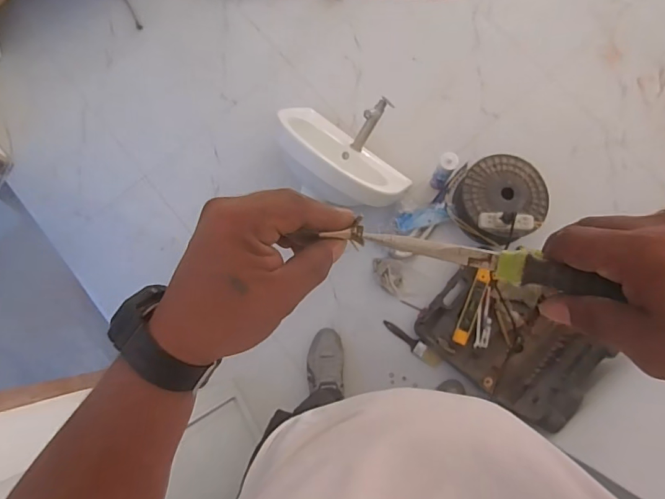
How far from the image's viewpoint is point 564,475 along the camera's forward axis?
1.032 ft

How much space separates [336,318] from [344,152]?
0.516m

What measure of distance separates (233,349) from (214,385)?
3.755ft

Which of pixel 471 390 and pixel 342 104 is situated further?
pixel 342 104

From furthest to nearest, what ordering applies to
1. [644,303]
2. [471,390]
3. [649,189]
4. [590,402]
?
[649,189]
[471,390]
[590,402]
[644,303]

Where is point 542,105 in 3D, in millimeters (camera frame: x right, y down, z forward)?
(717, -492, 1524)

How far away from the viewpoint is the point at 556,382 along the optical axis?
3.563ft

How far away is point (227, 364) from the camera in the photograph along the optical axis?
134.9 cm

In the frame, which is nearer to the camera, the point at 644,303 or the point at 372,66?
the point at 644,303

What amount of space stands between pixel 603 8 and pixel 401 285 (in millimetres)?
1307

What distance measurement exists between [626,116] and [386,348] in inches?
43.71

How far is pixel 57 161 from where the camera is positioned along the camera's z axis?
1.530m

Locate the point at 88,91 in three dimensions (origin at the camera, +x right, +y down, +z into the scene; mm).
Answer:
(-853, -554, 1568)

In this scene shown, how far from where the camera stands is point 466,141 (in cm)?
147.8

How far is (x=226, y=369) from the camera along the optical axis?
134.0 centimetres

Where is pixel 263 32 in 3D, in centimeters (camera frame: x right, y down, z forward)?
(-25.0, -78.2, 160.5)

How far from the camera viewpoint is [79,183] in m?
1.521

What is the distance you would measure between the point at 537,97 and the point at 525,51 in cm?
19.2

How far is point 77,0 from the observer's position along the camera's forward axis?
5.348 feet

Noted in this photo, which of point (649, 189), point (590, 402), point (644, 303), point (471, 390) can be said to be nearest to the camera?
point (644, 303)

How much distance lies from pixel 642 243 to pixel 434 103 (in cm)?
137.7

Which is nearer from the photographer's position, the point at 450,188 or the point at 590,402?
the point at 590,402

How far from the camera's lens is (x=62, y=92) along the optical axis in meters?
1.572
